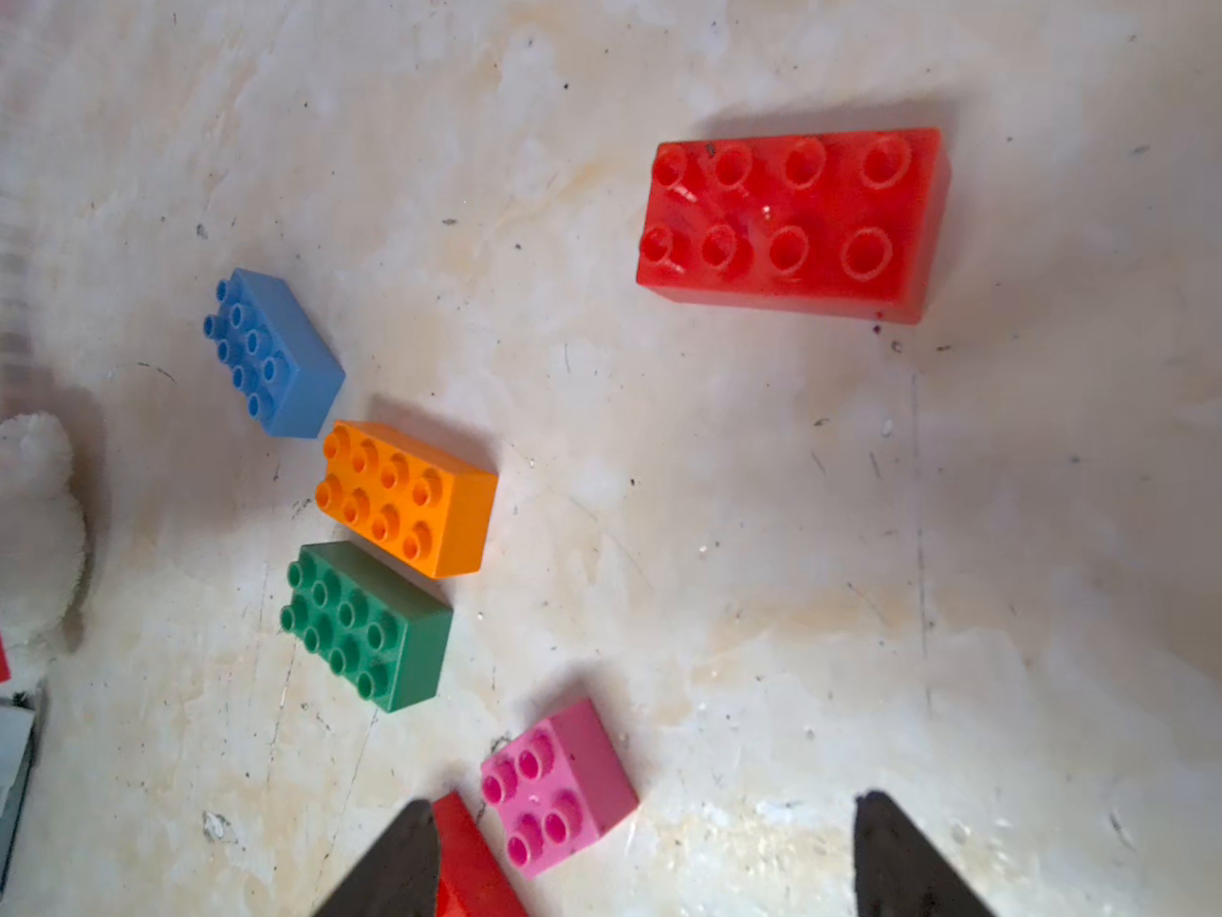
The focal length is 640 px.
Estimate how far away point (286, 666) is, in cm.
27.8
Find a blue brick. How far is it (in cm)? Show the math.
Location: (275, 354)
Opposite edges: (232, 382), (313, 328)
Apparent size = √((313 − 232)² + (382 − 328)²) = 97 px
Physical size ≈ 3.9 cm
Distance = focal length × physical size / apparent size = 640 × 3.9 / 97 = 25.7 cm
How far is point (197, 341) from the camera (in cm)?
32.3
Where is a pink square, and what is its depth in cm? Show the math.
Location: (560, 793)
Opposite edges: (500, 818), (618, 759)
Apparent size = √((618 − 500)² + (818 − 759)²) = 132 px
Physical size ≈ 3.7 cm
Distance = focal length × physical size / apparent size = 640 × 3.7 / 132 = 17.9 cm
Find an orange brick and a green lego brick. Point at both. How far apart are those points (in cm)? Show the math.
Orange brick: at (401, 493), depth ≈ 20.7 cm
Green lego brick: at (363, 619), depth ≈ 21.7 cm
Gap across the image ≈ 4.3 cm
Depth gap = 21.7 − 20.7 = 1.0 cm
Straight-line distance = √(gap across the image² + depth gap²) = √(4.3² + 1.0²) = 4.4 cm
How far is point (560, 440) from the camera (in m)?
0.198
